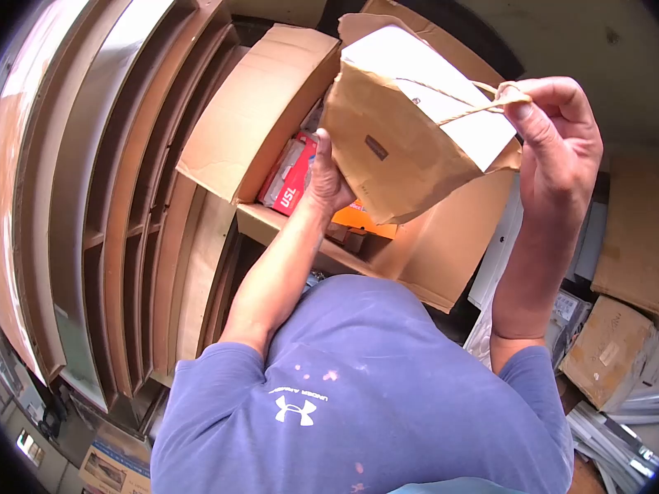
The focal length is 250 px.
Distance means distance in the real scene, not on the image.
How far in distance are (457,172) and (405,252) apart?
40.6cm

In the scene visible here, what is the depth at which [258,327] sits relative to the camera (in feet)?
1.125

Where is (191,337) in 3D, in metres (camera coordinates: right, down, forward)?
(-0.534, 0.348, 0.826)

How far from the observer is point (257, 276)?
0.365 m

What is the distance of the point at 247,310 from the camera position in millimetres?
345

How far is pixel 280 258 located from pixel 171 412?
26.3cm

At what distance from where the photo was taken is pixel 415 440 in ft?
0.523

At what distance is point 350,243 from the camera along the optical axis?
0.805 metres

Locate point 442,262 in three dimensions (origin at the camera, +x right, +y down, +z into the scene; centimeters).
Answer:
(26.5, 3.8, 55.1)

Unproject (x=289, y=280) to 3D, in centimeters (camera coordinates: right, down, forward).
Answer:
(-6.1, 5.1, 38.2)

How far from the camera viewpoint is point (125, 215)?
1.420 ft

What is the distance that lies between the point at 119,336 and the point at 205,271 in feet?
1.269

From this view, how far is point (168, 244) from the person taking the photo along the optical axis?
665 mm

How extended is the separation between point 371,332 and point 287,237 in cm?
19.0

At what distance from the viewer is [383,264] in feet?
2.063

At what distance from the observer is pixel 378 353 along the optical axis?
11.13 inches

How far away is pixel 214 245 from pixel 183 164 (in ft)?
1.172
